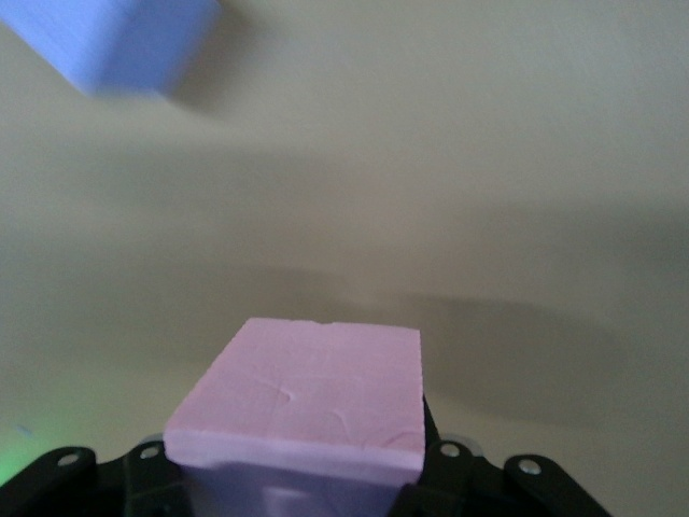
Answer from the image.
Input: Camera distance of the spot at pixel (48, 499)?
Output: 9.2 cm.
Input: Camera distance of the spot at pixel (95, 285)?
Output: 27.1 cm.
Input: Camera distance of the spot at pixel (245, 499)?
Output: 11.2 cm.
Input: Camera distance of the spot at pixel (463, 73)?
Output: 19.6 cm.
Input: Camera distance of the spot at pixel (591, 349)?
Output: 22.8 cm.
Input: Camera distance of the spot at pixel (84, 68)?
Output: 16.4 cm.
